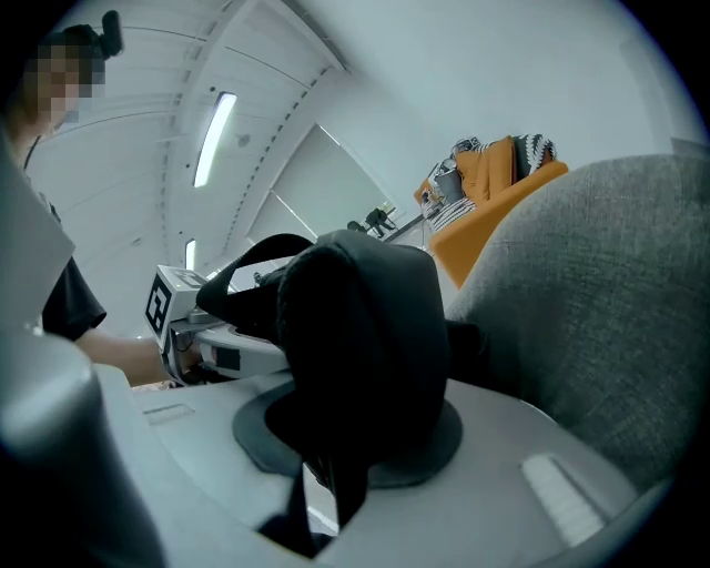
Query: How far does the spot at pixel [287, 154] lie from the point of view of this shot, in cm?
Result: Around 269.5 centimeters.
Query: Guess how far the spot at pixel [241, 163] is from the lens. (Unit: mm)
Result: I'd say 2317 millimeters.
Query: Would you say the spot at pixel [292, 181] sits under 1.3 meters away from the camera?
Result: No.
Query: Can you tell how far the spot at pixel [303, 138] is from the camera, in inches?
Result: It's 97.1 inches away.
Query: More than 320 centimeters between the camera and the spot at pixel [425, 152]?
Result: No.
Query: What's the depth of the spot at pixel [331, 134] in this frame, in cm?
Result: Maybe 230.9 centimeters.
